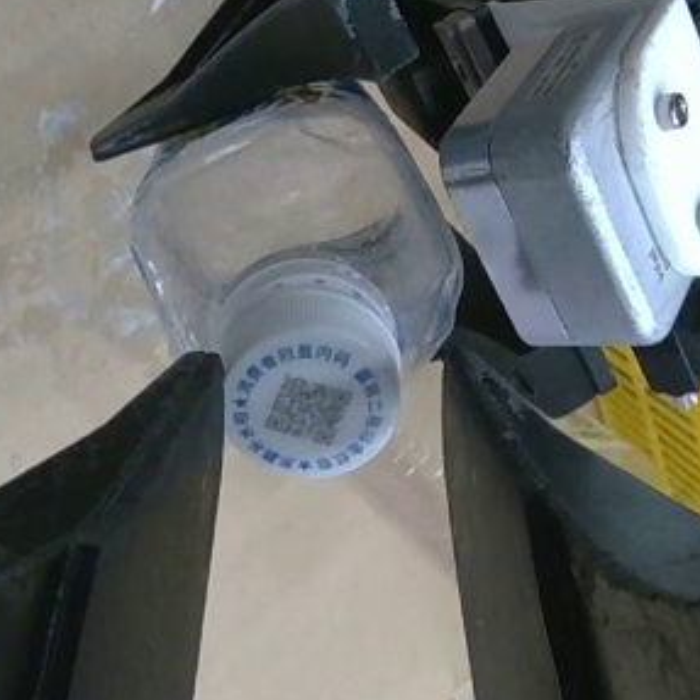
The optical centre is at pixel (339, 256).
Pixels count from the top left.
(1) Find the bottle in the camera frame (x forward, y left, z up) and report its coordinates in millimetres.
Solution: (186, 10, 4)
